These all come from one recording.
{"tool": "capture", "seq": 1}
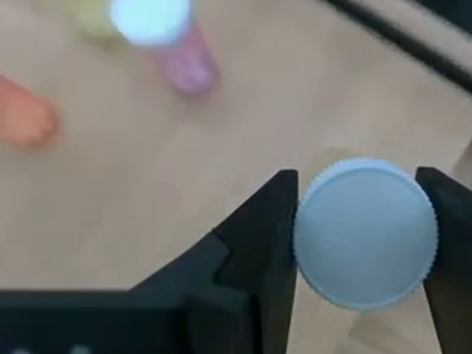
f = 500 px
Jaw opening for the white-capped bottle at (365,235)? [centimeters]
about 2.5 cm
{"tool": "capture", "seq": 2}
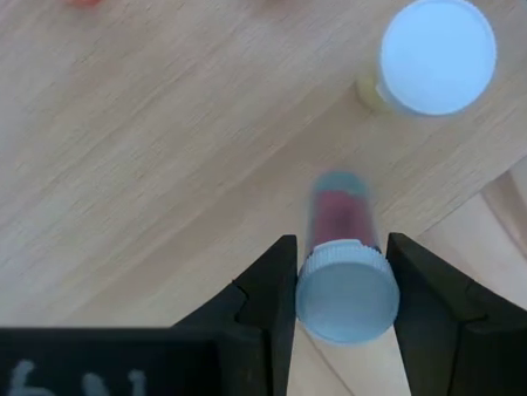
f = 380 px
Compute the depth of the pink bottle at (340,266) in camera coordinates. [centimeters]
about 8.8 cm
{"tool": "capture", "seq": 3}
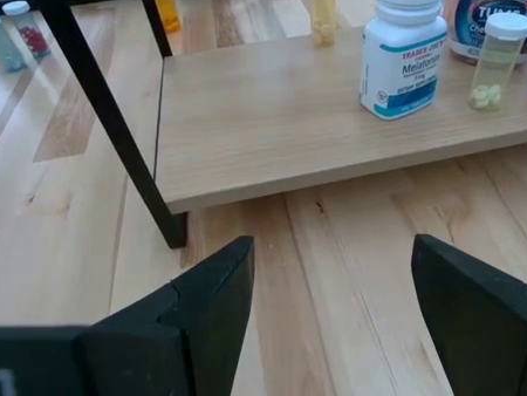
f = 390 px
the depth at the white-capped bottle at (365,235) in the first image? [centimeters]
about 8.8 cm
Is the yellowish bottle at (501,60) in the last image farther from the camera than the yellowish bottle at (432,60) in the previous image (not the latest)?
yes
